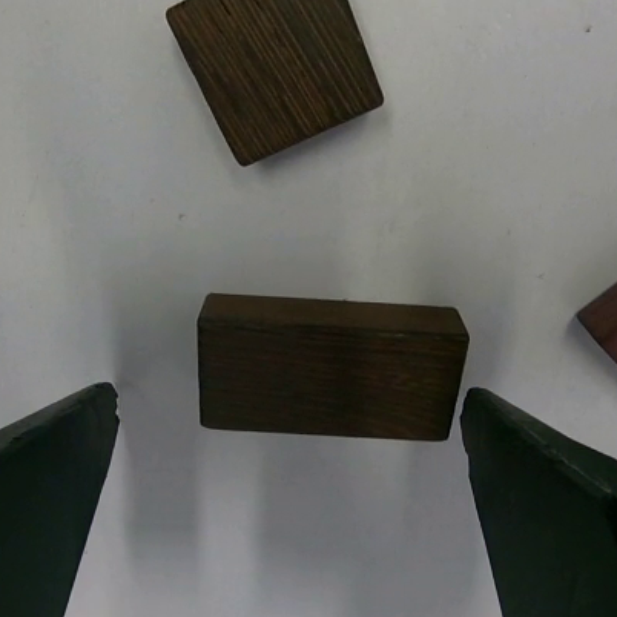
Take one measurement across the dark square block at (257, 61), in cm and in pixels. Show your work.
Physical span ~ 2.9 cm
Opposite edges: (200, 87), (354, 18)
Span in the image = sqrt((354 - 200)**2 + (87 - 18)**2) = 169 px
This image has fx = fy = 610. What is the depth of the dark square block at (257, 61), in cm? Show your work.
Depth = focal length * physical span / span in the image = 610 * 2.9 / 169 = 10.5 cm
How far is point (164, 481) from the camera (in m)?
0.170
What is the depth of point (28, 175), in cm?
12.9
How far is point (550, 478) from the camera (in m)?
0.093
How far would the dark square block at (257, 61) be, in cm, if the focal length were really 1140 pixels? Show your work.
Depth = focal length * physical span / span in the image = 1140 * 2.9 / 169 = 19.6 cm
